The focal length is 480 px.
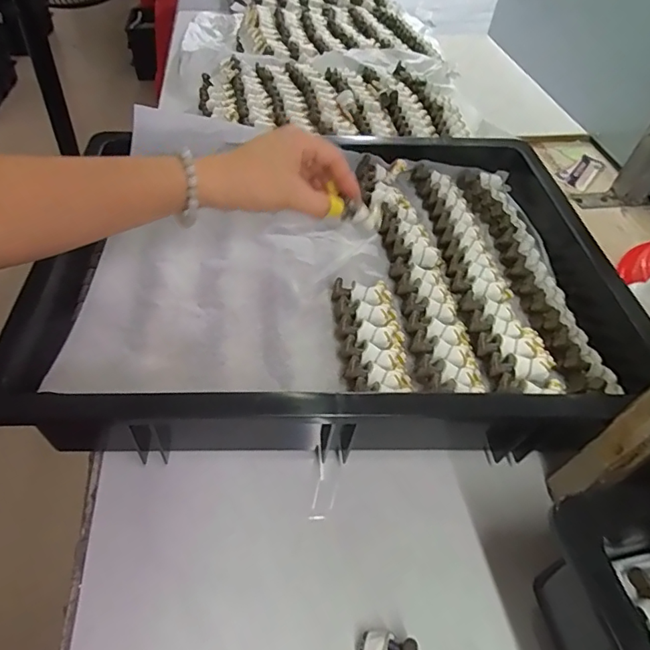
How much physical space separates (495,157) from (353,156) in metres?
0.148

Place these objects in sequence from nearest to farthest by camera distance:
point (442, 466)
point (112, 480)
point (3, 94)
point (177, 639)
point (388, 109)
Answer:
point (177, 639) < point (112, 480) < point (442, 466) < point (388, 109) < point (3, 94)

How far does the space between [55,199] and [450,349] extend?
11.49 inches

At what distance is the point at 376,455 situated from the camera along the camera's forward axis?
380 mm

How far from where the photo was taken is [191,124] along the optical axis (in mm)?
445

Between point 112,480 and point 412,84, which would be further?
point 412,84

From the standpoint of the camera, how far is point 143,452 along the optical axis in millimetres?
356

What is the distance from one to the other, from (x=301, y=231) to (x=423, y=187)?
0.443 feet

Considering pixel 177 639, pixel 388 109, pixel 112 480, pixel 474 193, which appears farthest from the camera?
pixel 388 109

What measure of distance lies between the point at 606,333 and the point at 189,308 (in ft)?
1.097

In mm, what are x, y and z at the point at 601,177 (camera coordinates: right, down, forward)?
(360, -197, 654)

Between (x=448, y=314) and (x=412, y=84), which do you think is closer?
(x=448, y=314)

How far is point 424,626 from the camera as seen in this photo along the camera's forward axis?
0.323 m

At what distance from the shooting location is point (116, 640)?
30.2cm

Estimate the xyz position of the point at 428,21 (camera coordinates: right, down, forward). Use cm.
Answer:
(21.4, -62.7, 95.1)

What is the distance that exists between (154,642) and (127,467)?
10.5 cm

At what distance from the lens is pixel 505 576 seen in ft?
1.155

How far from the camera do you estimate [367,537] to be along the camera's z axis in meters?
0.348

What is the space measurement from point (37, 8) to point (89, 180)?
82.1 centimetres

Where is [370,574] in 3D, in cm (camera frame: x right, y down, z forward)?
(2.7, 15.7, 33.6)

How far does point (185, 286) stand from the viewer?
0.390 metres

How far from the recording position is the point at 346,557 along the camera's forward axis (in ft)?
1.112
